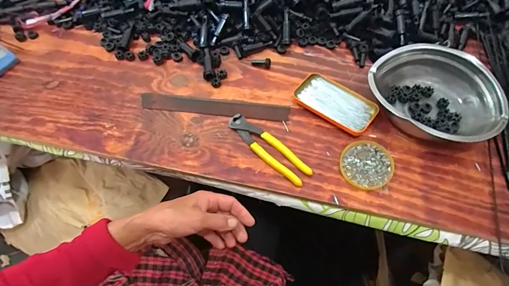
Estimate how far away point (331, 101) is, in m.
0.567
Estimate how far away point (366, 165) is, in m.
0.514
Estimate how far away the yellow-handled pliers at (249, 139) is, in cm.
53.4
